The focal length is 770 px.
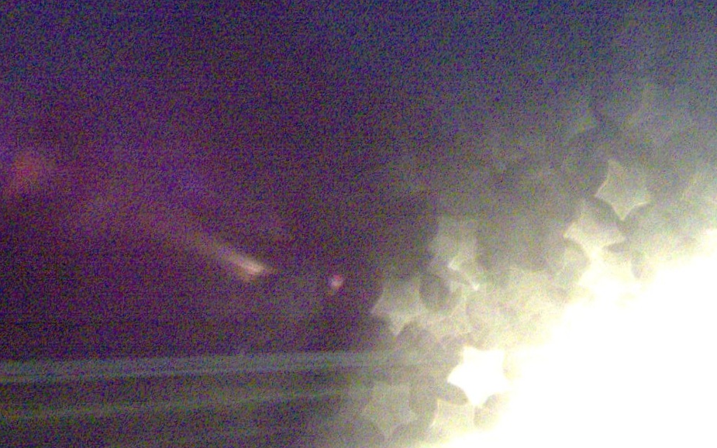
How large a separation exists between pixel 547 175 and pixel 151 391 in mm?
18206

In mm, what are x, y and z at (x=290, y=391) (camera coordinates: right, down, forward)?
(-1207, 2869, 13510)

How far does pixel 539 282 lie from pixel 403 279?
7635 millimetres

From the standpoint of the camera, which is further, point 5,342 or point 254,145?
point 254,145

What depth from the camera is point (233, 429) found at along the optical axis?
9.51 meters

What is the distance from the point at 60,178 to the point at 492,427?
1361 cm

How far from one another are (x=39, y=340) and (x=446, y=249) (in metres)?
12.5

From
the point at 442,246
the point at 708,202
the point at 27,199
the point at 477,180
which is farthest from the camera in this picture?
the point at 708,202

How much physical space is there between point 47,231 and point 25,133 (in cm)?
293

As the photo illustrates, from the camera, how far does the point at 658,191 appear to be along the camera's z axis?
35.2 metres

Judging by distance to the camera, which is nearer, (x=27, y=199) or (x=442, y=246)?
(x=27, y=199)

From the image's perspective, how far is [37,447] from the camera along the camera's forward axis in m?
8.25

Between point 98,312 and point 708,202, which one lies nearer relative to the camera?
point 98,312

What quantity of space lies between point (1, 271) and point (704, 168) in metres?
36.2

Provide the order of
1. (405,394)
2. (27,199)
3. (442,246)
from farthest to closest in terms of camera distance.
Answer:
(442,246) → (27,199) → (405,394)

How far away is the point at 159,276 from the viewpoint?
2143cm

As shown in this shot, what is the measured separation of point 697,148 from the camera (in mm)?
38697

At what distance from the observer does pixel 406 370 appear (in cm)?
1723

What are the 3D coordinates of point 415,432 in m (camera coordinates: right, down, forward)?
(0.72, 2.49, 9.37)

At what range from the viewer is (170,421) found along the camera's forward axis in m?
10.4

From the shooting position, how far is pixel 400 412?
11199 mm

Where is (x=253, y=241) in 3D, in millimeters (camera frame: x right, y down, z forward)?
(-2831, 483, 20947)

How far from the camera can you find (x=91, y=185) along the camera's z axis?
65.0ft
